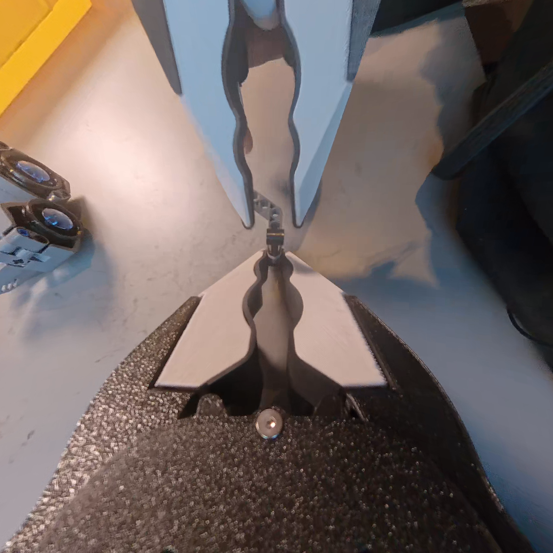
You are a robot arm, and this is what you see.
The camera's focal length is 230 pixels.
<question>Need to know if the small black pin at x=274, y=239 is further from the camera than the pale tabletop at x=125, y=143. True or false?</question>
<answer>False</answer>
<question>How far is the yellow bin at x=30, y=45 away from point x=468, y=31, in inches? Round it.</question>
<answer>Around 15 inches</answer>
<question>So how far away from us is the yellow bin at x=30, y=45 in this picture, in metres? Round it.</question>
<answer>Around 0.21 metres</answer>
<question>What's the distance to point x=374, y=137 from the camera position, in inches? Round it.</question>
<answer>Around 7 inches</answer>
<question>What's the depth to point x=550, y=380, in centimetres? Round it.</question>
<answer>Around 13 centimetres</answer>
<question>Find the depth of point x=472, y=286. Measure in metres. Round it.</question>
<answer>Around 0.14 metres</answer>
